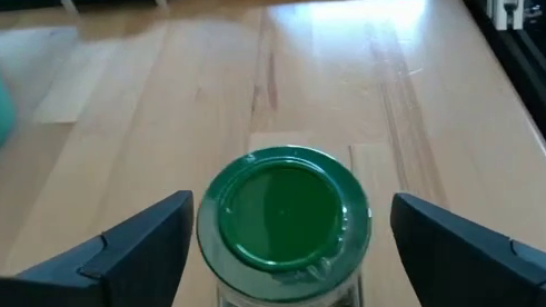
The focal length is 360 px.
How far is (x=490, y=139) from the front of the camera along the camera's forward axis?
0.23 meters

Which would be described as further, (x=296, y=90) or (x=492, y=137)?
(x=296, y=90)

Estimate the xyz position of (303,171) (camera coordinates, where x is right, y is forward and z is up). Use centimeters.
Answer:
(0.8, 9.8, -0.5)

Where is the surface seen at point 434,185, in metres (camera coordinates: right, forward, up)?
(0.095, 0.217, -0.019)

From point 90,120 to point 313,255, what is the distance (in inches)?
9.92

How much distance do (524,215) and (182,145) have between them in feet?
0.69

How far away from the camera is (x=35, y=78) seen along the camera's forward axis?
32.0 cm

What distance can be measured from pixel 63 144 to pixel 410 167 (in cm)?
24.7

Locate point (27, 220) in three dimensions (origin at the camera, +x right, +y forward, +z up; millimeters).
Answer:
(-159, 225, -43)

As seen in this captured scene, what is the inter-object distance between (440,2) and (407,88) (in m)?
0.13

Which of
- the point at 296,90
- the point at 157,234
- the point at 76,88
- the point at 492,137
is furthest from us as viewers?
the point at 76,88

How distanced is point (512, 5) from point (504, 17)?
1.1 centimetres

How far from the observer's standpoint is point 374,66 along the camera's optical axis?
28.8 cm

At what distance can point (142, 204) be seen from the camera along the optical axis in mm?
226

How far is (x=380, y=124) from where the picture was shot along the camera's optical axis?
0.821 feet

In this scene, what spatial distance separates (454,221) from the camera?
85mm

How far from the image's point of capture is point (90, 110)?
28.5 cm

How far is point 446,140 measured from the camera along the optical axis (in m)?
0.24

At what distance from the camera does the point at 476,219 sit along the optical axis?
202mm

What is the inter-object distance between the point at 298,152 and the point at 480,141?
183 mm

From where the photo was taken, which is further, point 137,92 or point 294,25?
point 294,25

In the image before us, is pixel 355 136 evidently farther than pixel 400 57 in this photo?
No

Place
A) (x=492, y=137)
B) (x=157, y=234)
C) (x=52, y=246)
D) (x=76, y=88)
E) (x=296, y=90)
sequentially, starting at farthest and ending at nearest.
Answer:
(x=76, y=88) > (x=296, y=90) > (x=492, y=137) > (x=52, y=246) > (x=157, y=234)
